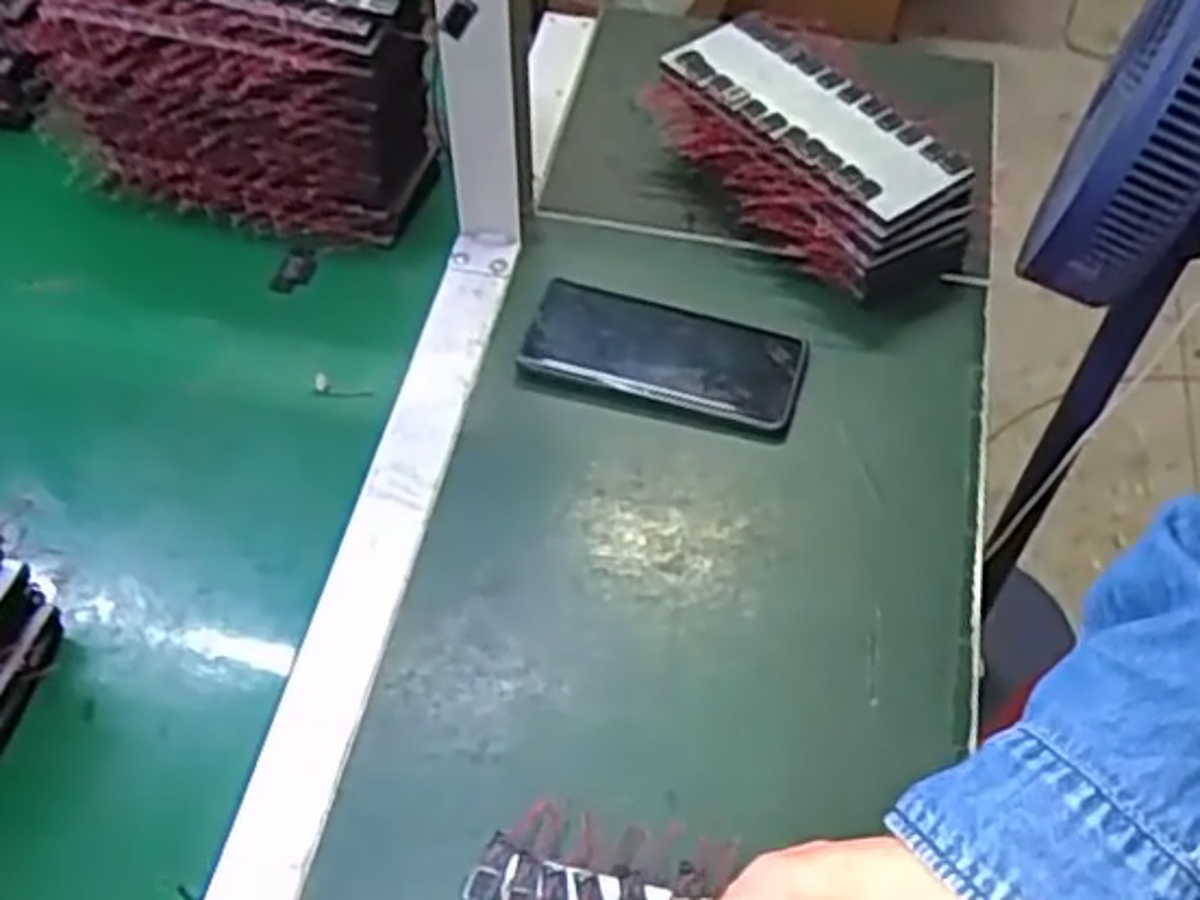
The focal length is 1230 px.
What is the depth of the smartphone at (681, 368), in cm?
73.5
